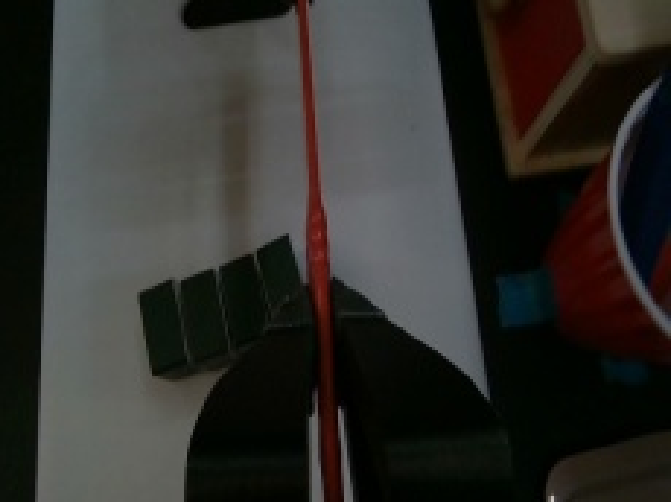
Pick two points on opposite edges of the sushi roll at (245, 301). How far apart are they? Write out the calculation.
Physical size ≈ 2.5 cm
Edge pixels: (222, 306), (265, 298)
Size in pixels = sqrt((265 - 222)^2 + (306 - 298)^2) = 44 px
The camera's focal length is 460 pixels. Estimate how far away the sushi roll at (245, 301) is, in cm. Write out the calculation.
Depth = focal length * physical size / size in pixels = 460 * 2.5 / 44 = 26.1 cm
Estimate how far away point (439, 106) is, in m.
0.317
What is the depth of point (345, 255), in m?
0.299
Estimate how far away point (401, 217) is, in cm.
30.1
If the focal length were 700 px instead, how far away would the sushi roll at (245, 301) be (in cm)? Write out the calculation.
Depth = focal length * physical size / size in pixels = 700 * 2.5 / 44 = 39.8 cm
